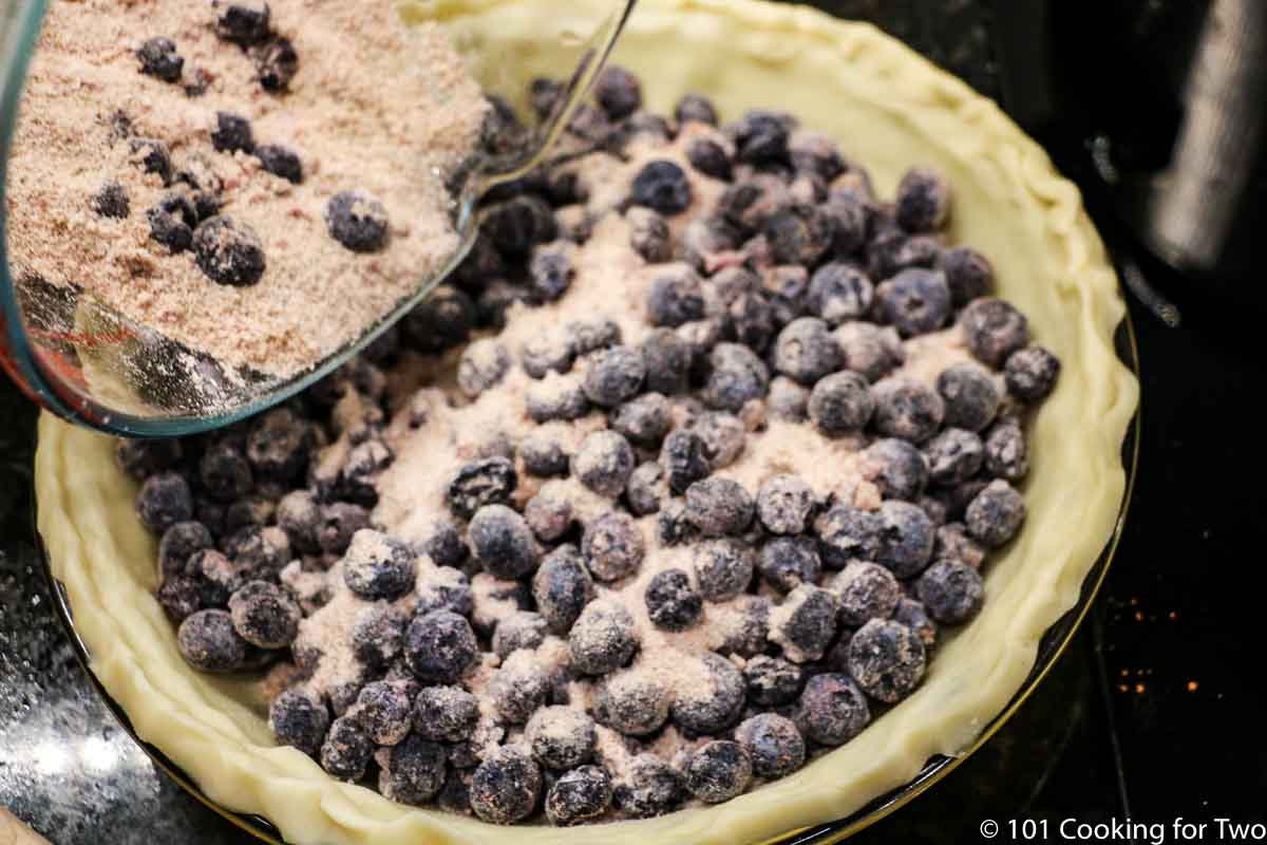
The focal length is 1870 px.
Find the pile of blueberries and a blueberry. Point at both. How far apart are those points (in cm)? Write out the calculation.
Pile of blueberries: pixel (702, 354), depth ~ 42.2 cm
Blueberry: pixel (886, 660), depth ~ 37.2 cm
Offset in the image plane ~ 7.2 cm
Depth offset = 42.2 - 37.2 = 5.0 cm
Total distance = sqrt(offset in the image plane**2 + depth offset**2) = sqrt(7.2**2 + 5.0**2) = 8.8 cm
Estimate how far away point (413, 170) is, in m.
0.424
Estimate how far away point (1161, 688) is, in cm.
42.3
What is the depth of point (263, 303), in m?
0.390
